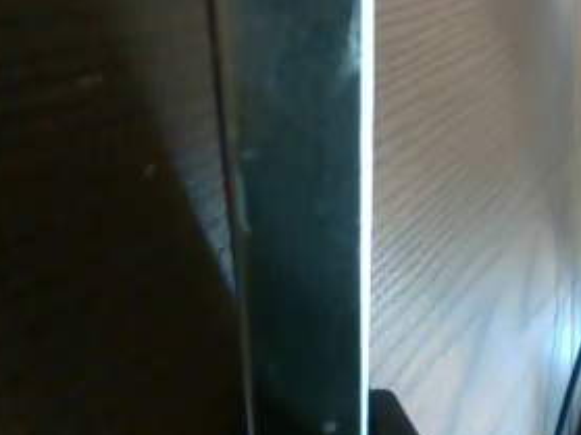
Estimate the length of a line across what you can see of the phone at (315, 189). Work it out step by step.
Physical size ≈ 1.1 cm
Edge pixels: (244, 189), (369, 189)
Apparent size = 369 − 244 = 125 px
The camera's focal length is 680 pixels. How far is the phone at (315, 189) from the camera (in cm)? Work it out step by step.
Depth = focal length × physical size / apparent size = 680 × 1.1 / 125 = 6.0 cm
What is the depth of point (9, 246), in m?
0.086
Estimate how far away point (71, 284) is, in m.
0.094
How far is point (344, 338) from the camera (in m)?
0.064
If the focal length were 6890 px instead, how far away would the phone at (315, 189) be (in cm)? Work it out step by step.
Depth = focal length × physical size / apparent size = 6890 × 1.1 / 125 = 60.6 cm
